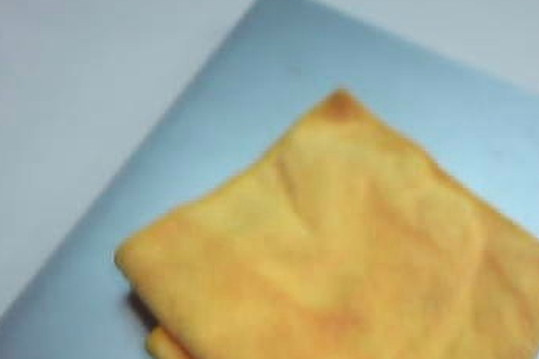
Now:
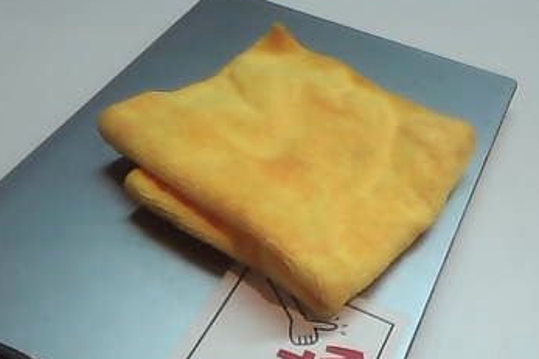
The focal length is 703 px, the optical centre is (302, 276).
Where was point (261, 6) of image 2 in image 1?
[325, 17]
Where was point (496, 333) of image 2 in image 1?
out of view
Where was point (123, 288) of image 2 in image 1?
out of view
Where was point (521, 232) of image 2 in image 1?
out of view
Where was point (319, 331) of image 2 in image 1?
out of view
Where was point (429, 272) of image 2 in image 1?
out of view
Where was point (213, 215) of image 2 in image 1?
out of view
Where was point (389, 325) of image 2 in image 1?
out of view
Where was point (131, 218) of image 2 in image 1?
out of view
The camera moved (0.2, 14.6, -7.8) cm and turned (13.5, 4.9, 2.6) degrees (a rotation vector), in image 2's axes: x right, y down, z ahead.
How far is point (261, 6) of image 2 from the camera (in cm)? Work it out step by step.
Match in image 1: (325, 17)
Lens distortion: small
With the camera's turn undone = (325, 17) rotated by (-13.5, -4.9, -2.6) degrees = (257, 194)
Parallax in y = 194 - 6 = 188 px
Pixels from centre = 194 - 276 = -82 px
Depth = (focal length * move down - pixels from centre * move ahead) / parallax = (703 * 14.6 - (-82) * (-7.8)) / 188 = (10263.8 - 639.6) / 188 = 9624.2 / 188 = 51.2 cm
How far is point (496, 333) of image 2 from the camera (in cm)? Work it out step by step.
Match in image 1: out of view, so can't triangulate
Depth by eye: about 36.1 cm
